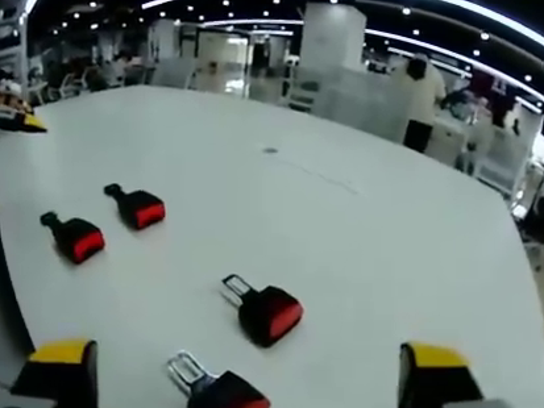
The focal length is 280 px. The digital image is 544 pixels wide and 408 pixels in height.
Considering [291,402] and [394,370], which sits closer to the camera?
[291,402]

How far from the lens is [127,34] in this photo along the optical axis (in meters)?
4.782

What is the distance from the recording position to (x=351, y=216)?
0.476 metres

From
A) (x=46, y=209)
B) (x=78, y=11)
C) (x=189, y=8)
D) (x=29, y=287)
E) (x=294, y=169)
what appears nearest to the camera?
(x=29, y=287)

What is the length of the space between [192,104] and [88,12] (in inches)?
229.27

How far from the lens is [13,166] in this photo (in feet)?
1.585

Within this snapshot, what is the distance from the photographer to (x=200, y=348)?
0.734 feet

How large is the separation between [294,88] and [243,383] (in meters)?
3.139

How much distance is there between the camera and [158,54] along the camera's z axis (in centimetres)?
497.2

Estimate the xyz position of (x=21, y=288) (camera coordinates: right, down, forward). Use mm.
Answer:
(-291, 96, 217)

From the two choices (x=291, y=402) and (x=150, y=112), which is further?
(x=150, y=112)

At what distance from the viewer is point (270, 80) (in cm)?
513.2

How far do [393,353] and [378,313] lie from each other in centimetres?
5.6

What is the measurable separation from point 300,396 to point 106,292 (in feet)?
0.740

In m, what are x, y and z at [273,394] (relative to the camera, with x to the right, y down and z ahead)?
(0.006, 0.159, 0.195)

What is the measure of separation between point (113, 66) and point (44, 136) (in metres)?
4.871

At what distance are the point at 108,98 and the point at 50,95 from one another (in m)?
3.706

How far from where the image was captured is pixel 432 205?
1.929ft

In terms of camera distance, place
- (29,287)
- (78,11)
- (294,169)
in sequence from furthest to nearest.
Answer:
(78,11), (294,169), (29,287)

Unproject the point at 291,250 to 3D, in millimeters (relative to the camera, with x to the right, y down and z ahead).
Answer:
(27, 62, 371)

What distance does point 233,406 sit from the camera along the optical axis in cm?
16.0

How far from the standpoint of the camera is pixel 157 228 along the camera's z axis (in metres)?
0.367

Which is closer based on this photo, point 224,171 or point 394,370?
point 394,370
